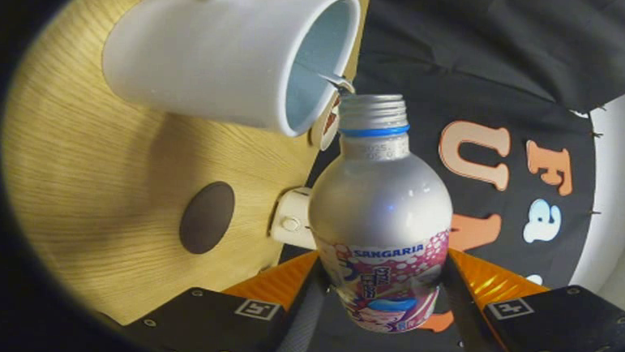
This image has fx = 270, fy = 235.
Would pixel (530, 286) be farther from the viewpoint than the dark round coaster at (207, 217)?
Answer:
No.
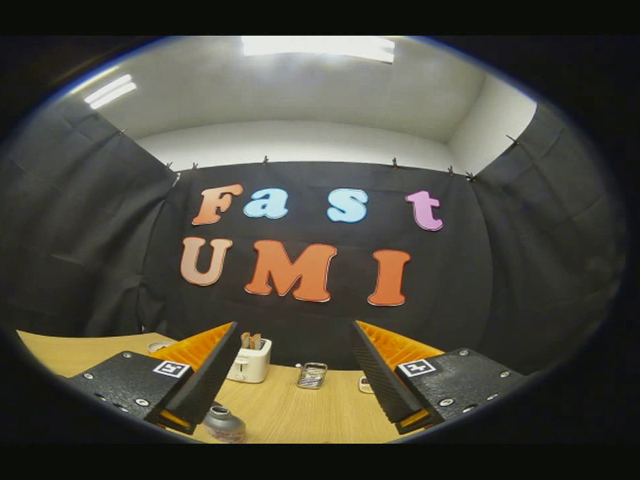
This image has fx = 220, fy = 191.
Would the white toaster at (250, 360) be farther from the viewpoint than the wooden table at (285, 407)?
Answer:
Yes.
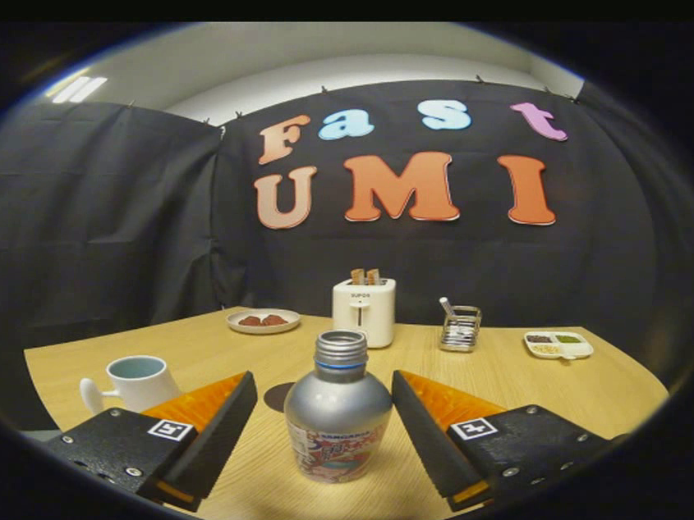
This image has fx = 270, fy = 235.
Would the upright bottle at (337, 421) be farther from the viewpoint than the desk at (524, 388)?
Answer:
No.
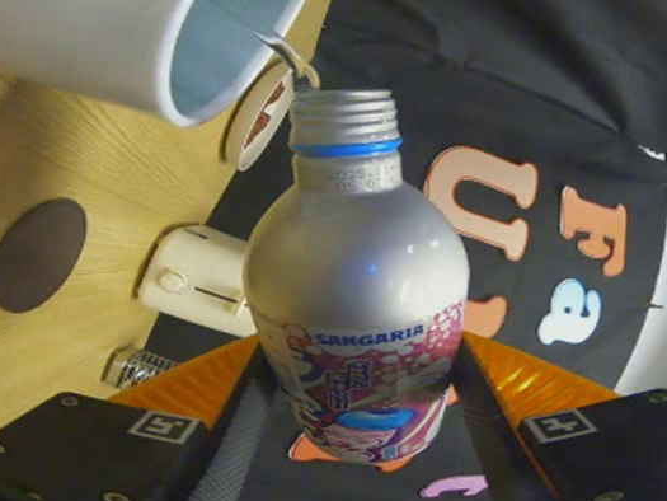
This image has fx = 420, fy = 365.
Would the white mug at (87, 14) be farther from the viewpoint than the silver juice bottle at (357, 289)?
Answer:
No.
